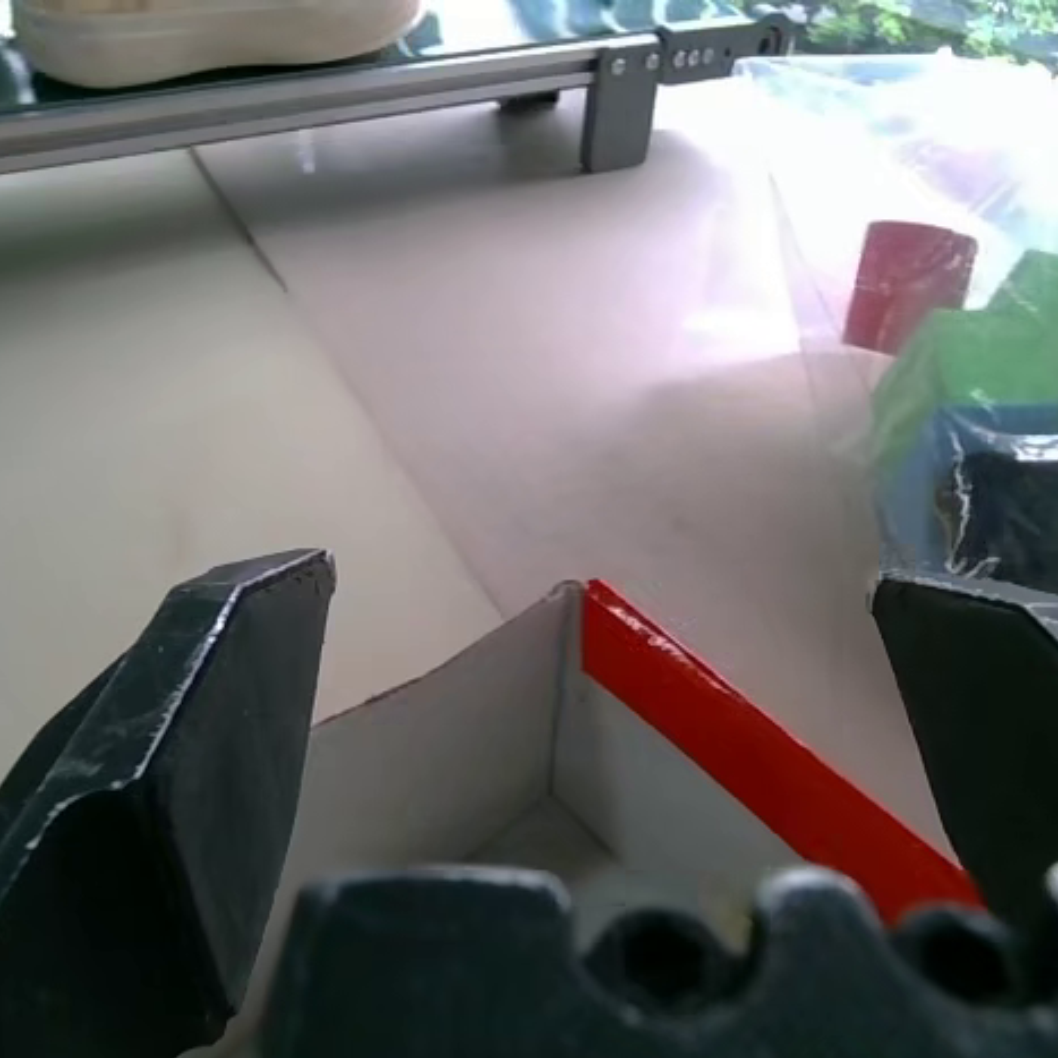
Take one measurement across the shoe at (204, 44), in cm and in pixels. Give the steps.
True size ~ 14.4 cm
Edges: (19, 44), (390, 44)
Size in pixels = 390 - 19 = 371 px
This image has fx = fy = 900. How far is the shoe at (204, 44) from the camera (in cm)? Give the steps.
Distance = focal length * true size / size in pixels = 900 * 14.4 / 371 = 34.9 cm
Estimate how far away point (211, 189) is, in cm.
45.1
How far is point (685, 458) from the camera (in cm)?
32.8
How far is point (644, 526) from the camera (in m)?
0.30
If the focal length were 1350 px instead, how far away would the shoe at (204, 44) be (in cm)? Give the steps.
Distance = focal length * true size / size in pixels = 1350 * 14.4 / 371 = 52.4 cm
